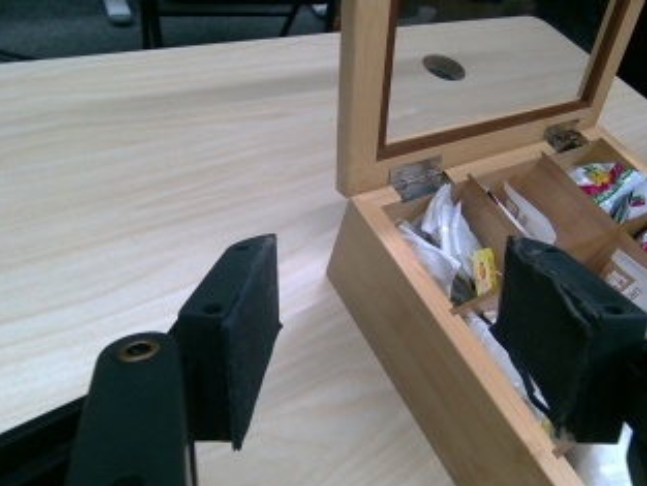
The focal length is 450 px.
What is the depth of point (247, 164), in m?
0.339
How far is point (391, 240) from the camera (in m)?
0.225
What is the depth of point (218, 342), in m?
0.076
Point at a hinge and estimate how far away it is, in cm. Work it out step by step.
Position in the image: (418, 178)
Edge pixels: (413, 164), (422, 195)
Size in pixels = sqrt((422 - 413)^2 + (195 - 164)^2) = 32 px
Real size: about 1.9 cm
Depth = focal length * real size / size in pixels = 450 * 1.9 / 32 = 26.7 cm
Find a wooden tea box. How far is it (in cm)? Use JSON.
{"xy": [474, 96], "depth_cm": 26.8}
